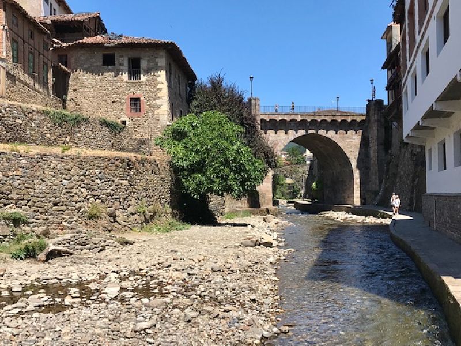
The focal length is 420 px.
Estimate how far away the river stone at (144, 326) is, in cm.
660.2
